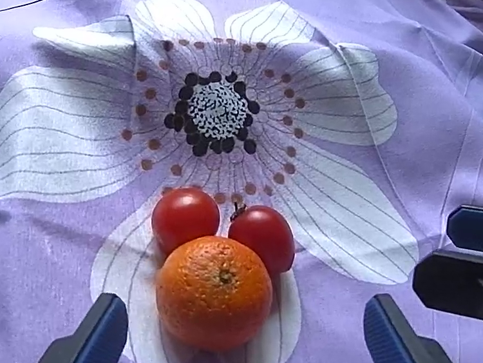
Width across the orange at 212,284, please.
About 0.041 m across.
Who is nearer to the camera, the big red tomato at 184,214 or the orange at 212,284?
It's the orange.
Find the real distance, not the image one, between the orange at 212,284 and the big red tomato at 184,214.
0.038 m
